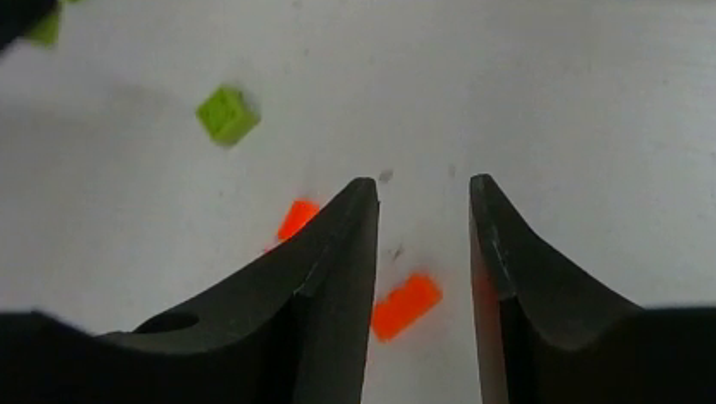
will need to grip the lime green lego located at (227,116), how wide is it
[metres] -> approx. 0.018 m
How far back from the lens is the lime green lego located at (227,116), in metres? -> approx. 0.252 m
